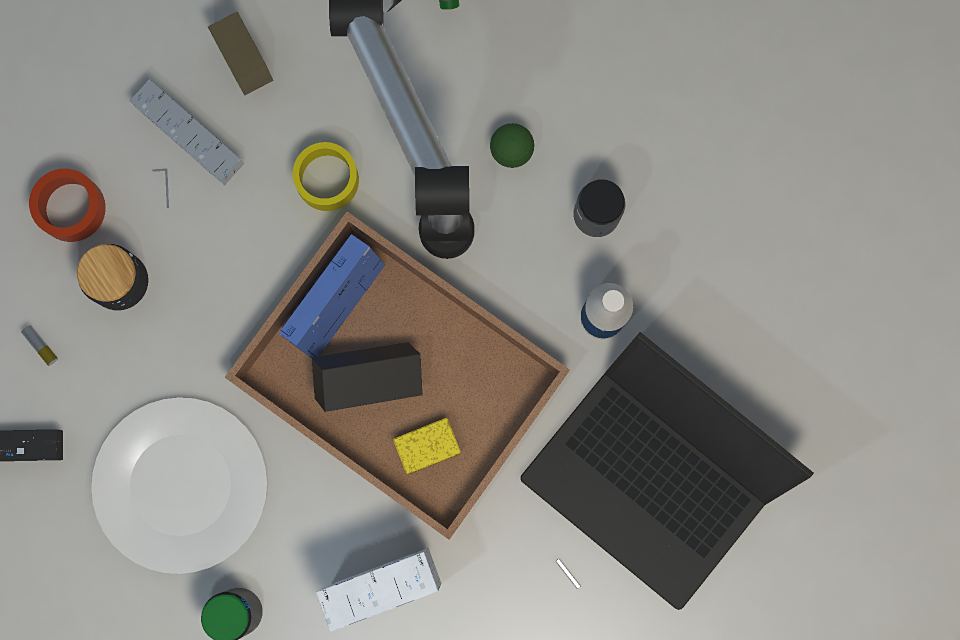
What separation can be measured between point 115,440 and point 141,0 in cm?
67.5

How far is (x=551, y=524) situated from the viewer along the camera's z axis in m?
2.351

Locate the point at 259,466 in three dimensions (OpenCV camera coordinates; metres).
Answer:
(-0.325, 0.216, 2.346)

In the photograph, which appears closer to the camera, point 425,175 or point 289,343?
point 425,175

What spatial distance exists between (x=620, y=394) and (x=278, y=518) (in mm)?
538

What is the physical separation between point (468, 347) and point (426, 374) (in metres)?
0.075

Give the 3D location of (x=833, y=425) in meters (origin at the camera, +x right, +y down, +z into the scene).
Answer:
(0.527, 0.157, 2.370)

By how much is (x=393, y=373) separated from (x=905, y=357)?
2.517 ft

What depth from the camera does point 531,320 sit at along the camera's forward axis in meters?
2.387

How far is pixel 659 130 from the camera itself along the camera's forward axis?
2.422 metres

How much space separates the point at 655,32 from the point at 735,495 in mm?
714

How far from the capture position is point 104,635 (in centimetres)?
232.9

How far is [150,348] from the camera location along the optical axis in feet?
7.806

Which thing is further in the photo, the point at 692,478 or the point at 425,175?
the point at 692,478

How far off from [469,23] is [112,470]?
86.2cm

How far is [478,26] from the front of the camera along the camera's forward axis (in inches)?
96.07

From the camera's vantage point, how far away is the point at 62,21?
2438 mm

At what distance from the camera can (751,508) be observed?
2343mm

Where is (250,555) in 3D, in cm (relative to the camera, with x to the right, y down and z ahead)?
(-33.8, 34.7, 234.4)

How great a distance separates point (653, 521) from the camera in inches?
92.14
